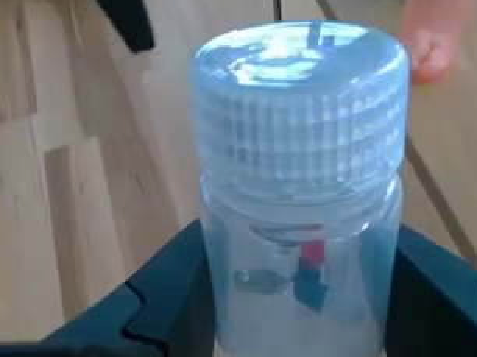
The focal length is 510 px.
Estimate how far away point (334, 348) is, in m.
0.088
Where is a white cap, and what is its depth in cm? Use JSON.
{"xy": [301, 83], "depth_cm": 7.3}
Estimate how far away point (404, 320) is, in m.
0.082
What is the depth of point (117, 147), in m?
0.382
